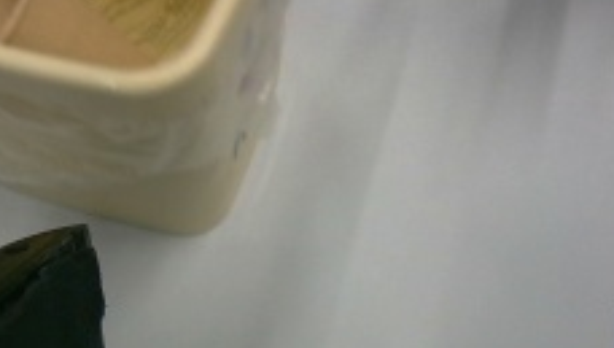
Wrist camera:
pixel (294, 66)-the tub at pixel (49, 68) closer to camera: The tub at pixel (49, 68)
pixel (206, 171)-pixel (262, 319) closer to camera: Pixel (206, 171)
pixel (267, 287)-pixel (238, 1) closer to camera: Pixel (238, 1)
